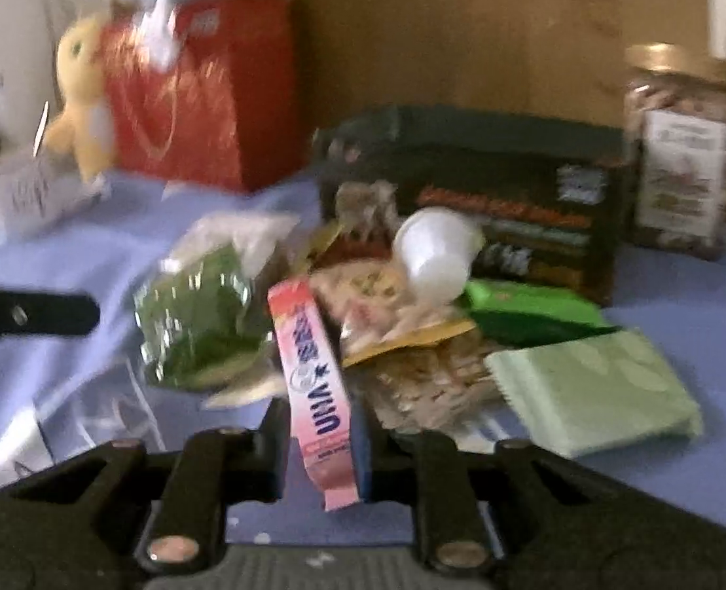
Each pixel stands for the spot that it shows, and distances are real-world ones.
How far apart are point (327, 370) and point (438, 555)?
0.147m

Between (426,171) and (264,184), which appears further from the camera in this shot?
(264,184)

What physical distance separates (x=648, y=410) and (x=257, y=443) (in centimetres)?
15.6

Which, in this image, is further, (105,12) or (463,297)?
(105,12)

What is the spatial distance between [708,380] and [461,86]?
1.178ft

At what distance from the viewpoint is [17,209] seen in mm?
421

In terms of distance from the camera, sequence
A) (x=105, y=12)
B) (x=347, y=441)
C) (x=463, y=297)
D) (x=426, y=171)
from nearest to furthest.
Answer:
1. (x=347, y=441)
2. (x=463, y=297)
3. (x=426, y=171)
4. (x=105, y=12)

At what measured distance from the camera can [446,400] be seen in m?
0.204

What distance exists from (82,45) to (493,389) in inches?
23.54

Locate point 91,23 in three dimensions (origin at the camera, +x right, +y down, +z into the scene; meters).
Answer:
(-0.334, -0.348, 0.476)

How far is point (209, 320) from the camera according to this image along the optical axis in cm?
24.4

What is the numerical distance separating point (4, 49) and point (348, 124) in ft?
2.139

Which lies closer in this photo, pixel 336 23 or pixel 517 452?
pixel 517 452

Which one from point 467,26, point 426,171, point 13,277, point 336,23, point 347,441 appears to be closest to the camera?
point 347,441

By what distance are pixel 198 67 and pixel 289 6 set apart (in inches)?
5.53

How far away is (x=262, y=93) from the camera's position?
45.0cm

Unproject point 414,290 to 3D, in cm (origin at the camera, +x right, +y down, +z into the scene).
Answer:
(2.6, -0.2, 24.6)

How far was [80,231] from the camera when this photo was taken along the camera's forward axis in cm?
42.1

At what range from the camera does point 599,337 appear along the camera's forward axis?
0.658 feet

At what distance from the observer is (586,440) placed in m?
0.163

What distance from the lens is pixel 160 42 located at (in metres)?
0.382

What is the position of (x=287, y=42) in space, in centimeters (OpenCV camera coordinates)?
(-7.5, -26.4, 45.8)

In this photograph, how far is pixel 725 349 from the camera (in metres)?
0.218
